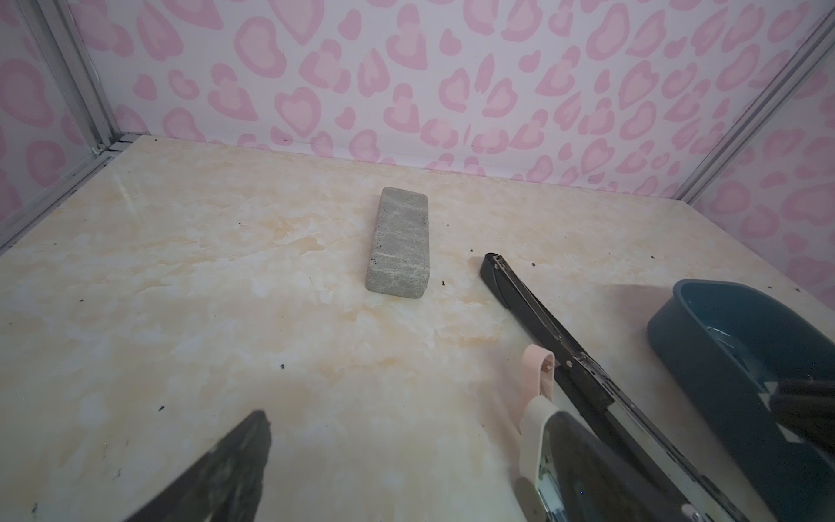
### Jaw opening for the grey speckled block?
Approx. 6.5 centimeters

